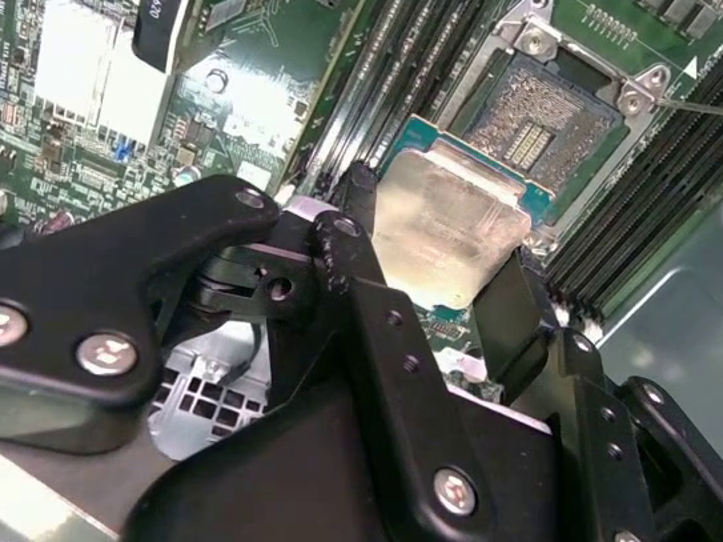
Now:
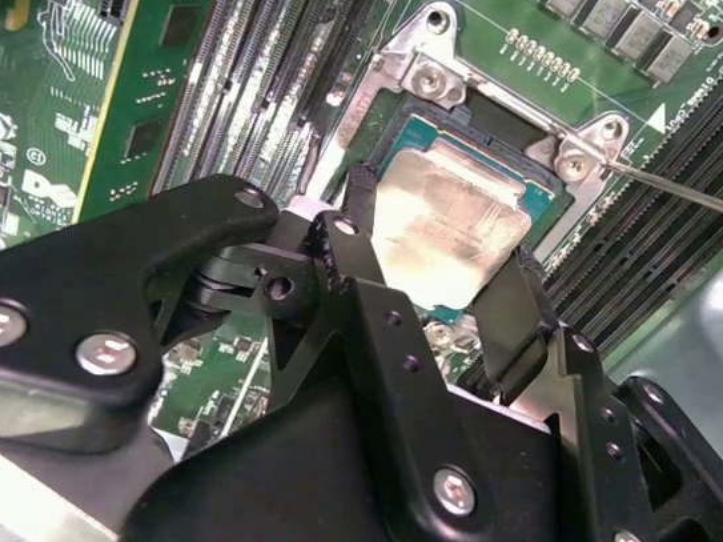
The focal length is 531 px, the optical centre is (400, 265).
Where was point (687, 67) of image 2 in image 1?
[713, 29]
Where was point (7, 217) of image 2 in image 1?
[206, 153]
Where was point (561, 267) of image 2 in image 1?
[617, 184]
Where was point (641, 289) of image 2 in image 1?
[677, 200]
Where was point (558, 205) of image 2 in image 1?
[617, 135]
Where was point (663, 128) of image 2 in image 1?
[695, 75]
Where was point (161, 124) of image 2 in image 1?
[345, 75]
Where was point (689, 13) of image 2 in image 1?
out of view
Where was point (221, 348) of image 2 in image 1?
hidden
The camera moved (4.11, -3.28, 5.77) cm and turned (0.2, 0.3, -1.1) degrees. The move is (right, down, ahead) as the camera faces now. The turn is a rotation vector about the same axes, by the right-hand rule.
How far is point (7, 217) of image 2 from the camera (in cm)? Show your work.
In image 1: (206, 153)
Lens distortion: small
Corrected for the turn = (206, 153) rotated by (-0.2, -0.3, 1.1) degrees = (205, 151)
Shift in x = 205 - 7 = 198 px
Pixels from centre = 205 - 400 = -195 px
Depth = (focal length * move right - pixels from centre * move ahead) / shift = (531 * 4.11 - (-195) * 5.77) / 198 = (2182.41 - (-1125.15)) / 198 = 3307.56 / 198 = 16.7 cm
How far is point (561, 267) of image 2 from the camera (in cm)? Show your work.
In image 1: (617, 184)
Lens distortion: small
Corrected for the turn = (617, 184) rotated by (-0.2, -0.3, 1.1) degrees = (615, 190)
Shift in y = 190 - 267 = -77 px
Pixels from centre = 190 - 265 = -75 px
Depth = (focal length * move down - pixels from centre * move ahead) / shift = (531 * (-3.28) - (-75) * 5.77) / (-77) = (-1741.68 - (-432.75)) / (-77) = -1308.93 / (-77) = 17.0 cm
